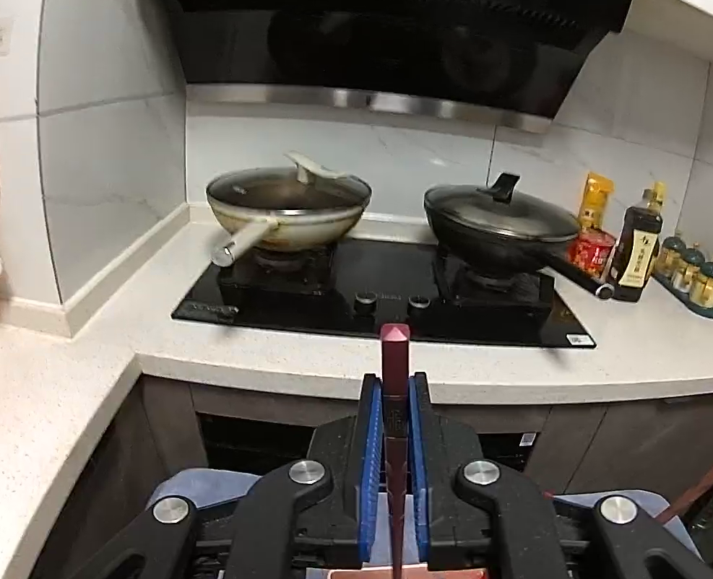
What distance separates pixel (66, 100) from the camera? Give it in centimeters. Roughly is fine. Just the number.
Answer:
54
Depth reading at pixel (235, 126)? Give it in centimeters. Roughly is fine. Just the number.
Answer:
104
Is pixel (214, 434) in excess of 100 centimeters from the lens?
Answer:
No.
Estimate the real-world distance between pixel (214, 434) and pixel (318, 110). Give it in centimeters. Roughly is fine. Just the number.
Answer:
77
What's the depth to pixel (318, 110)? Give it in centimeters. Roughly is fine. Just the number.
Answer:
102
